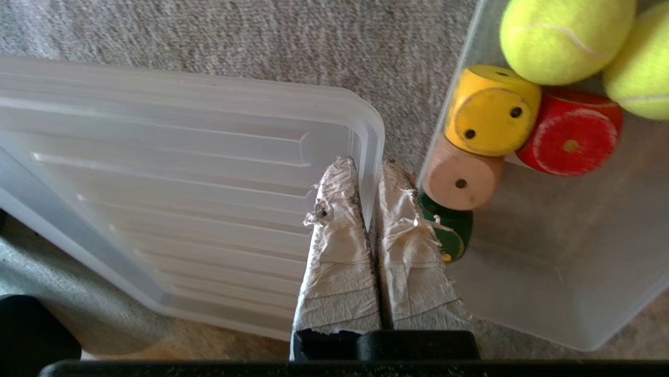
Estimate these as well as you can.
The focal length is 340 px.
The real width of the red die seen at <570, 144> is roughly 5.1 cm.
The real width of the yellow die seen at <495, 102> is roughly 5.5 cm.
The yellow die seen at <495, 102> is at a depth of 21.9 cm.
